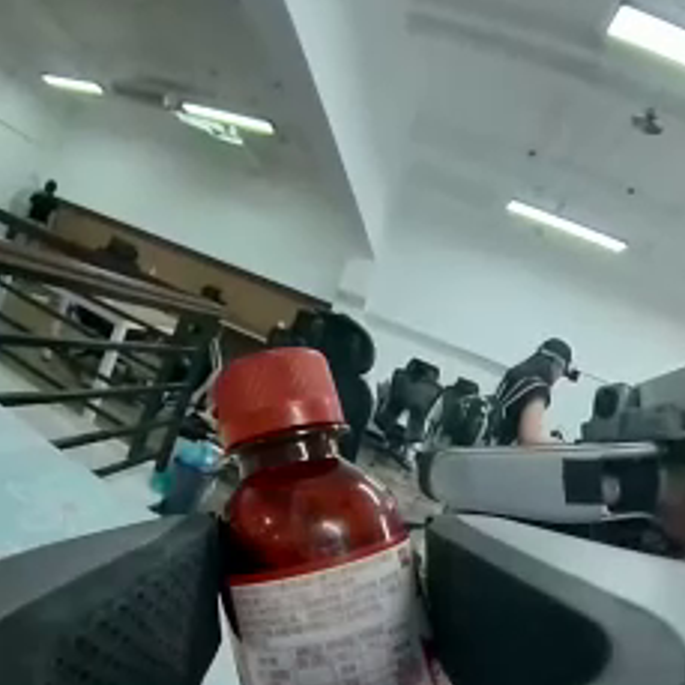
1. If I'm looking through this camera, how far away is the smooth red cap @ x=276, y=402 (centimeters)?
Maybe 9.8 cm.
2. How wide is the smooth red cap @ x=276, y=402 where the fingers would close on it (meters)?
0.018 m or so.
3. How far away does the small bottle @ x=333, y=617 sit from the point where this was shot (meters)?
It's 0.079 m away.
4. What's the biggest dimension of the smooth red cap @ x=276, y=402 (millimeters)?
29 mm or so.
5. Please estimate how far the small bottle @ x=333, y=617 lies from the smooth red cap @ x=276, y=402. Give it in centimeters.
It comes to 4.6 cm.
